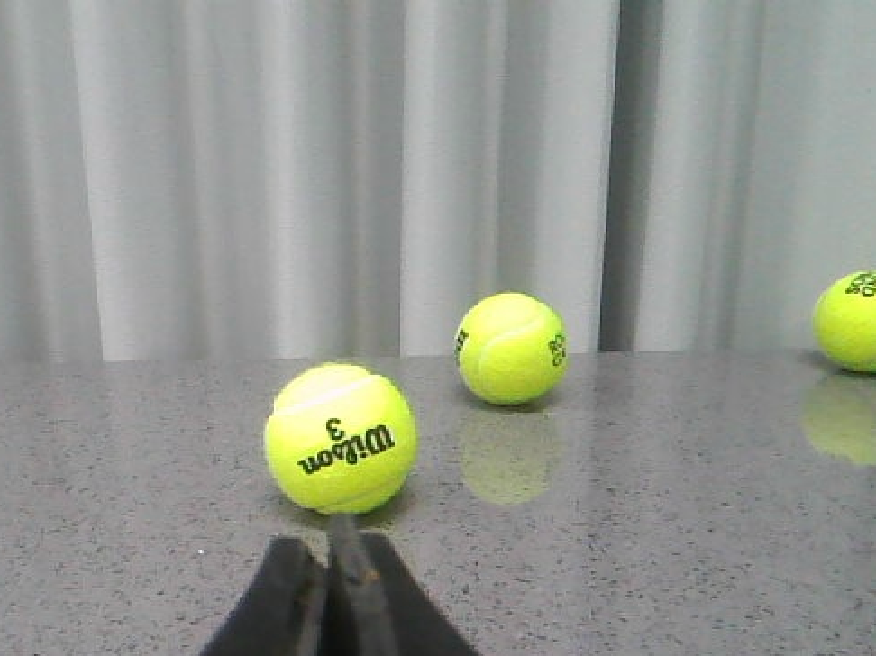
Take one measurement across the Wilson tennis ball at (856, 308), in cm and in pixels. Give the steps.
Actual size ≈ 6.3 cm
Edge pixels: (856, 273), (856, 370)
Apparent size = 370 - 273 = 97 px
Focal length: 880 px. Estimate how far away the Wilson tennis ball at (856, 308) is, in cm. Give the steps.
Distance = focal length × actual size / apparent size = 880 × 6.3 / 97 = 57.2 cm
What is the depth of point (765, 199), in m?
0.659
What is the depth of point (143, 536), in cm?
39.0
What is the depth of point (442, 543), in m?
0.375
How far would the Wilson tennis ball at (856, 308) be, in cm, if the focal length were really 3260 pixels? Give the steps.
Distance = focal length × actual size / apparent size = 3260 × 6.3 / 97 = 211.7 cm
